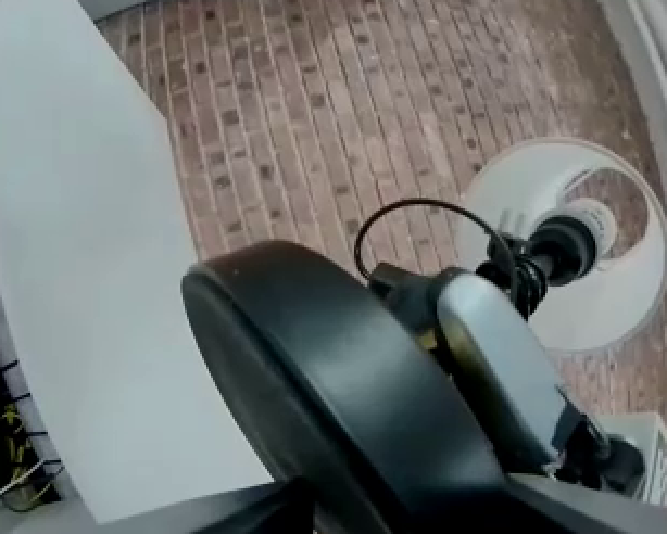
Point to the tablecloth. I can't tell, because I don't see any tablecloth.
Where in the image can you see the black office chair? I can't see the black office chair here.
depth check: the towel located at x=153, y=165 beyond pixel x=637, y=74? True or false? I can't find the towel in this picture.
